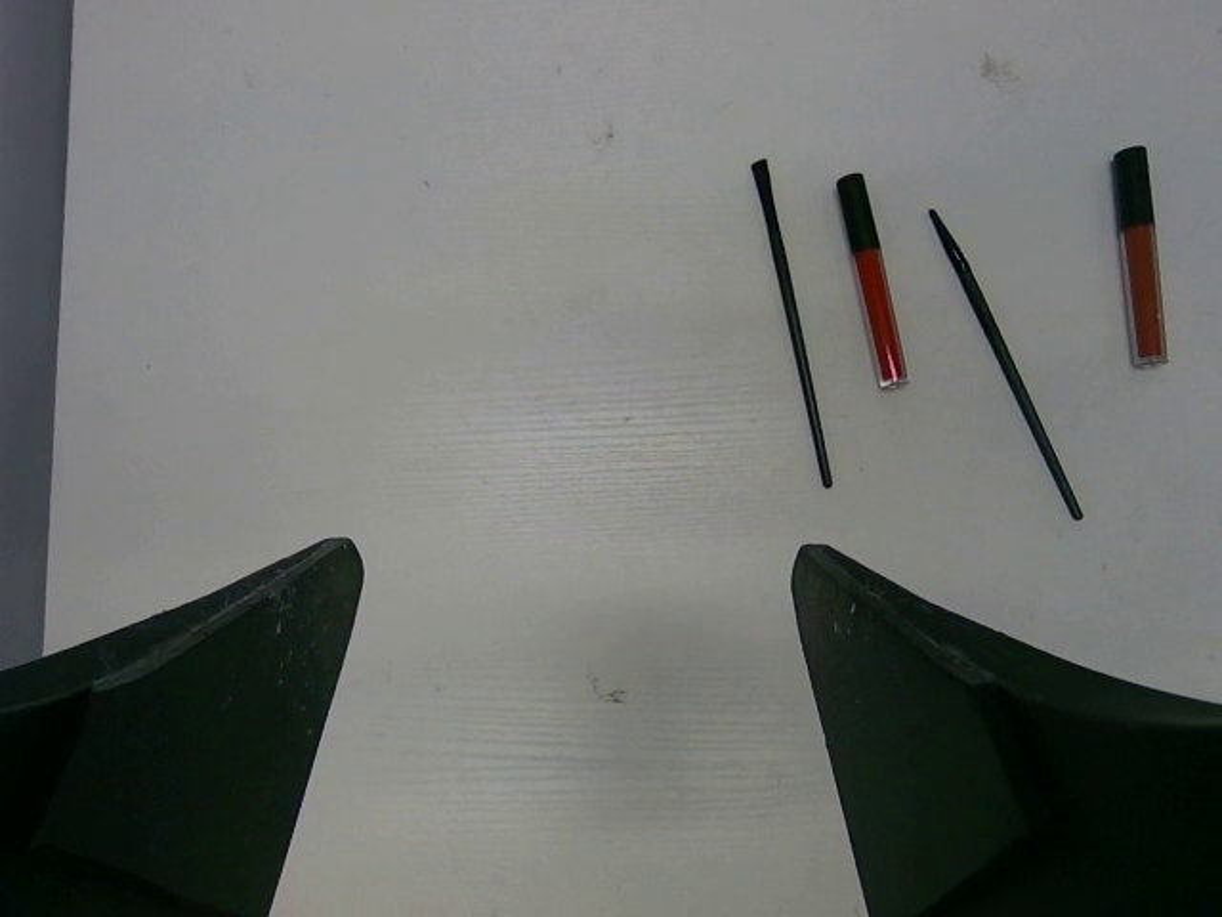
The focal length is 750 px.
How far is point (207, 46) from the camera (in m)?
0.391
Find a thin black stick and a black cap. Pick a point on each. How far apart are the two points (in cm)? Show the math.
Thin black stick: pixel (961, 266), depth ≈ 35.2 cm
Black cap: pixel (854, 199), depth ≈ 35.0 cm
Difference in the image plane ≈ 6.0 cm
Depth difference = 35.2 - 35.0 = 0.2 cm
Straight-line distance = sqrt(difference in the image plane^2 + depth difference^2) = sqrt(6.0^2 + 0.2^2) = 6.0 cm
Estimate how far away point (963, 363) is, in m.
0.350
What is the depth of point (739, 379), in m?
0.356
